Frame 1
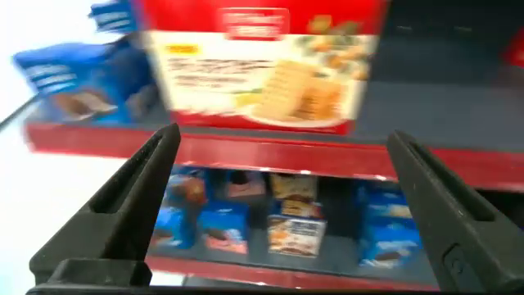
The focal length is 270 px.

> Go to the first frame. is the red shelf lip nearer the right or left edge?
right
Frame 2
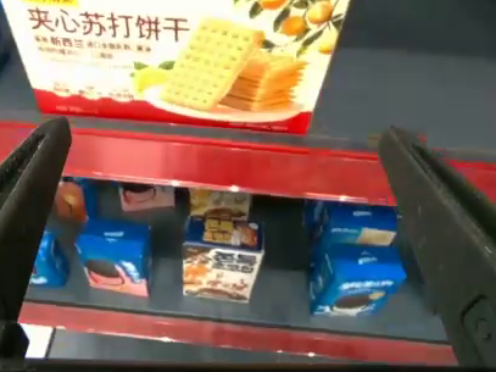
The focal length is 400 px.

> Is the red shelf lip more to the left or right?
left
